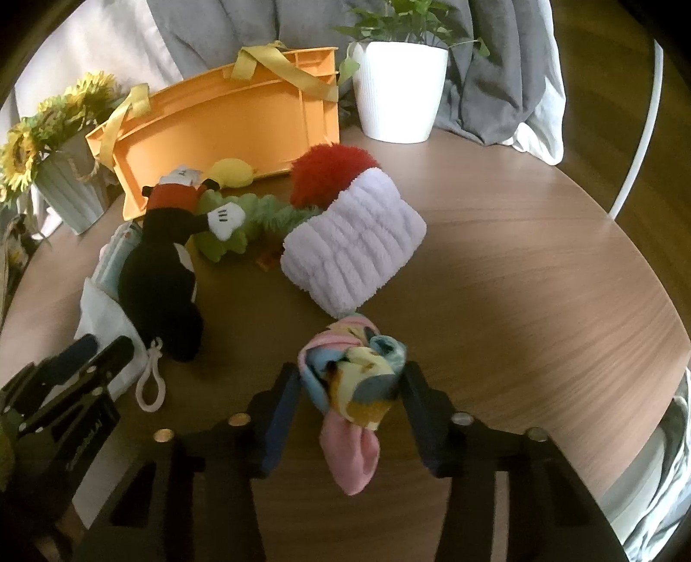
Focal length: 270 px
distance from the yellow soft toy at (233, 173) to the white plant pot at (400, 95) is roughly 24.3 centimetres
The straight-line distance between the red fluffy ball at (328, 173) and the lilac towel roll at (354, 247) is 6.6 centimetres.
For the white plant pot at (400, 95) versus the spot at (211, 360), the deeper object is the white plant pot at (400, 95).
From where the picture was taken, the red fluffy ball at (328, 173) is about 16.6 centimetres away.
Of the lilac towel roll at (354, 247) and the green plush at (242, 221), the more distant from the viewpoint is the green plush.
As far as I can tell, the yellow soft toy at (233, 173) is 17.4 centimetres from the camera.
